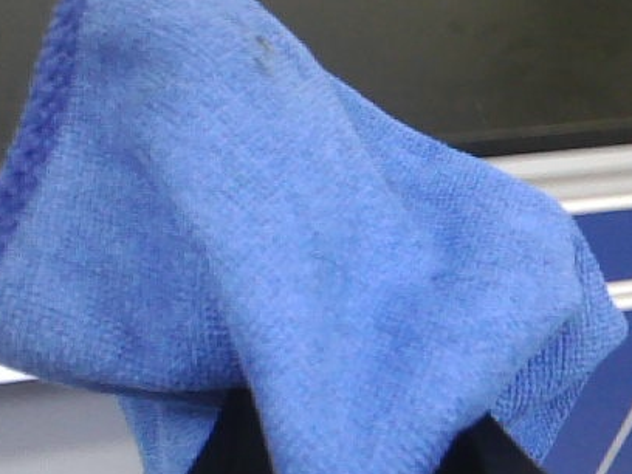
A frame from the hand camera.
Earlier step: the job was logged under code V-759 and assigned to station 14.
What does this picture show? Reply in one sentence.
A blue cloth fills most of the view, with dark gripper parts at the bottom edge and dark, white and blue surfaces behind it.

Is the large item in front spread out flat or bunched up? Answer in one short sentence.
It is bunched up and folded.

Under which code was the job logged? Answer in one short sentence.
The job was logged under code V-759.

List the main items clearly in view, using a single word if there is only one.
Cloth

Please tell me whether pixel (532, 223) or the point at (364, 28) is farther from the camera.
the point at (364, 28)

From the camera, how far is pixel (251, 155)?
~4.3 in

